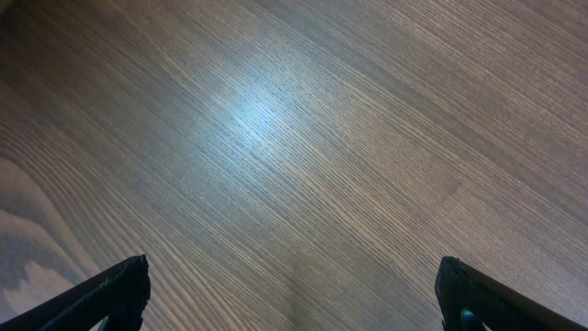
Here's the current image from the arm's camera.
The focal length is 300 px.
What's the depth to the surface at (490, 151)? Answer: About 27.4 cm from the camera.
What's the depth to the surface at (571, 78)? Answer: About 27.7 cm from the camera.
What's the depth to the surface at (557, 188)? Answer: About 26.7 cm from the camera.
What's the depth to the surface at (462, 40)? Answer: About 28.7 cm from the camera.
